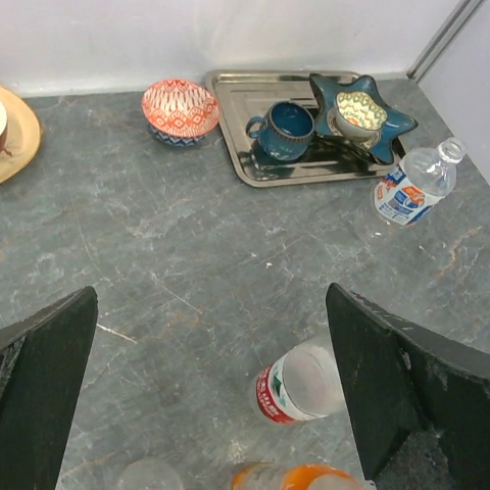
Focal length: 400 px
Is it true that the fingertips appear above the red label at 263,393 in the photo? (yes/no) Yes
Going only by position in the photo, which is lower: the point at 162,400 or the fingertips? The point at 162,400
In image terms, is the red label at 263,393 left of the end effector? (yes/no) No
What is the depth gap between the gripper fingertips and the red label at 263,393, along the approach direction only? 2.5 inches
